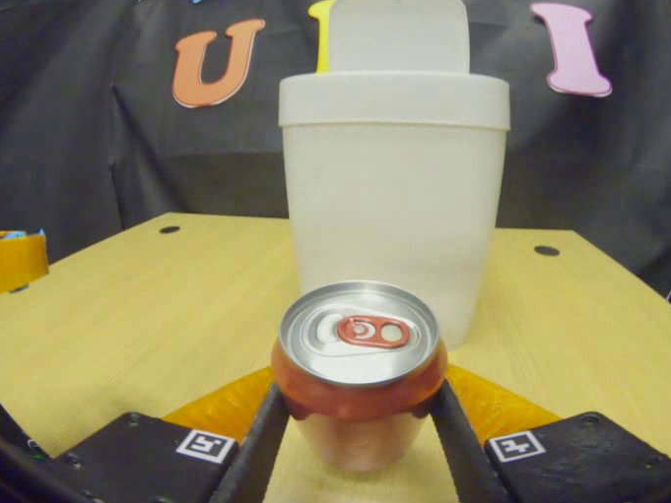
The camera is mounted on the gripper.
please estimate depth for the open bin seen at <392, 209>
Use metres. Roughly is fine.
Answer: 0.25 metres, roughly.
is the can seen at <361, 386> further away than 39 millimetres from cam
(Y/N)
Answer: Y.
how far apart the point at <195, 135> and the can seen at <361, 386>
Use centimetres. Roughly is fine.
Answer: Around 88 centimetres.
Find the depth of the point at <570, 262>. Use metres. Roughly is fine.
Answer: Looks like 0.46 metres.
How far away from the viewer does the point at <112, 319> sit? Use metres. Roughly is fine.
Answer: The camera is 0.35 metres from the point at <112, 319>.
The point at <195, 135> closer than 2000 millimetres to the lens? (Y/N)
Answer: Y.
